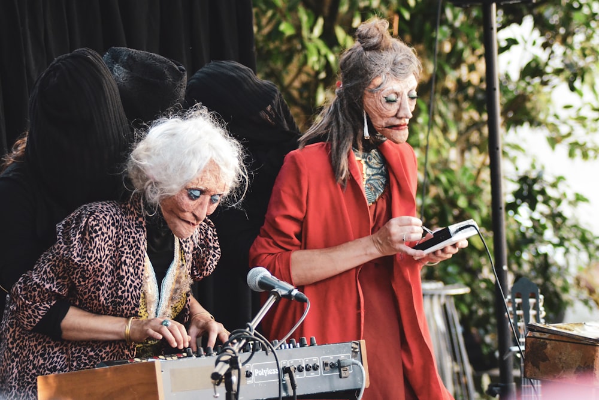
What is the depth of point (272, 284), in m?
6.54
